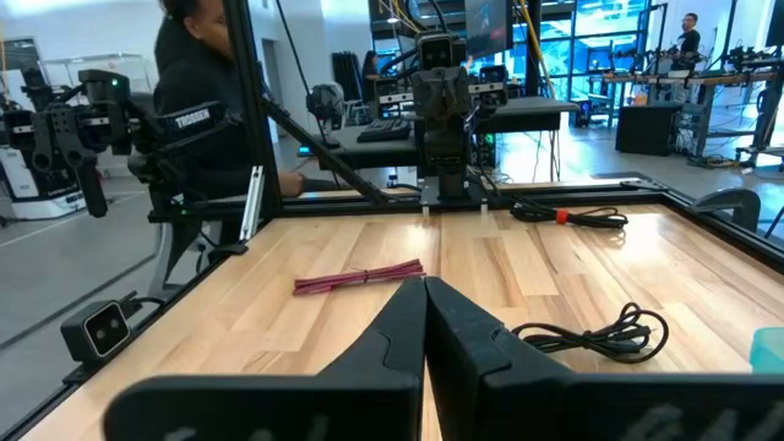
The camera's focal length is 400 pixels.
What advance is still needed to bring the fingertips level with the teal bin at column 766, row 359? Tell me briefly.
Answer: The teal bin: 10.9 cm.
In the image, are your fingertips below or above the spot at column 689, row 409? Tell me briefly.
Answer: The fingertips appear above the spot at column 689, row 409 in the image.
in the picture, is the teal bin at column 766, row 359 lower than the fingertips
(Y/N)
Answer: Y.
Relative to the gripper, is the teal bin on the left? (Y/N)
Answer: N.
